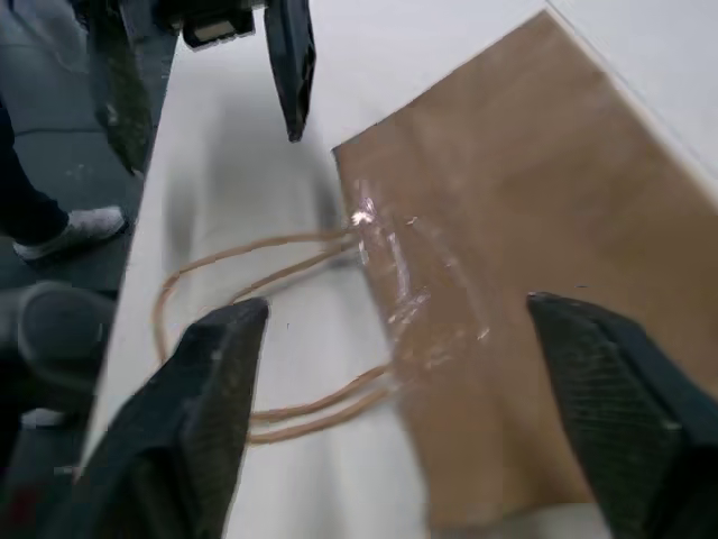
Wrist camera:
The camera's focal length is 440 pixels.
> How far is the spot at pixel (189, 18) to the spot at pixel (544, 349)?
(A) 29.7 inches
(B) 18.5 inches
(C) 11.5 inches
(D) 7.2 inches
D
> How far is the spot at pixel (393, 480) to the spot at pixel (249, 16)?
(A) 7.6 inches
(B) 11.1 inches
A
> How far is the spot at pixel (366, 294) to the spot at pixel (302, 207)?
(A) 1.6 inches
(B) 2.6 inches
B
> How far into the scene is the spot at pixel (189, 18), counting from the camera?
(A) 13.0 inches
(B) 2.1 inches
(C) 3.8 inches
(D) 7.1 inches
D
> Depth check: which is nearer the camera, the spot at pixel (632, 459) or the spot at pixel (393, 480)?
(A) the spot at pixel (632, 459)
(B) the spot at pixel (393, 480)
A
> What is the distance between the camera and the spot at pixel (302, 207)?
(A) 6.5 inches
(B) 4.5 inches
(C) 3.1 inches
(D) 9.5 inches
D
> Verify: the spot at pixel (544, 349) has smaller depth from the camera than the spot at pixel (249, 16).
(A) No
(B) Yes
B
